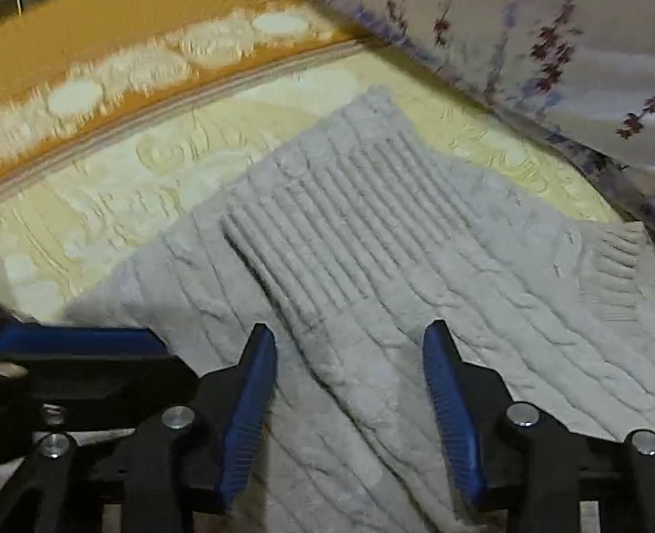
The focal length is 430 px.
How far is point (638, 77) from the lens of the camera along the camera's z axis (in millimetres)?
144

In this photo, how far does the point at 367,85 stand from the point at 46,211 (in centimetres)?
18.7

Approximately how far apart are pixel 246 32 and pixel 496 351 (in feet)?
0.830

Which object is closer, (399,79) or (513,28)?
(513,28)

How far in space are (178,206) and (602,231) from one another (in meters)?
0.191

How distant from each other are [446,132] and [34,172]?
221mm

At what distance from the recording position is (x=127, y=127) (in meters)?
0.204

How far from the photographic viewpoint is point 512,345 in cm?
13.8

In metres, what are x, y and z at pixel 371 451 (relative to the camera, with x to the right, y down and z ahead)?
(0.012, 0.054, 0.118)

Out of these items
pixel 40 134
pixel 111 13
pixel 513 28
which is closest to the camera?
pixel 513 28

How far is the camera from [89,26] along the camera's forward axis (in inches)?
10.50

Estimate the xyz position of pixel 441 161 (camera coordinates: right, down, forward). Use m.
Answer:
(0.051, -0.046, 0.183)

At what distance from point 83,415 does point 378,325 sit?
0.090 metres

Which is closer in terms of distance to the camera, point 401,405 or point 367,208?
point 401,405

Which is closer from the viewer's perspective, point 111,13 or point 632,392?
point 632,392

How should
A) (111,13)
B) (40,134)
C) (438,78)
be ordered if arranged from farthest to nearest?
(111,13)
(438,78)
(40,134)

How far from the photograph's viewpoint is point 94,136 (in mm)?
200

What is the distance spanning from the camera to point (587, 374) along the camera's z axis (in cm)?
13.3

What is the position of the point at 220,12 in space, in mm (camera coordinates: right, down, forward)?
(-83, -188, 277)

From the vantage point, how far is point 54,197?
0.581 ft

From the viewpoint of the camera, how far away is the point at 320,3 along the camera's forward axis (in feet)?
0.956

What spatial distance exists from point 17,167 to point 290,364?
188 millimetres

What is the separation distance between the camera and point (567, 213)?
0.185 m
